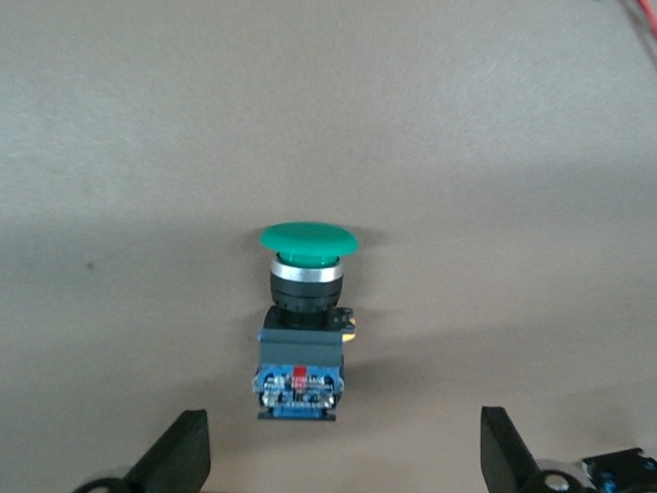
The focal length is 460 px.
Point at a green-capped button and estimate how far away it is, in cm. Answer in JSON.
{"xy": [305, 244], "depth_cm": 17.9}
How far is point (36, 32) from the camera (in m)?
0.180
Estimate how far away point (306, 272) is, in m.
0.179
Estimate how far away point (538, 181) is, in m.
0.211
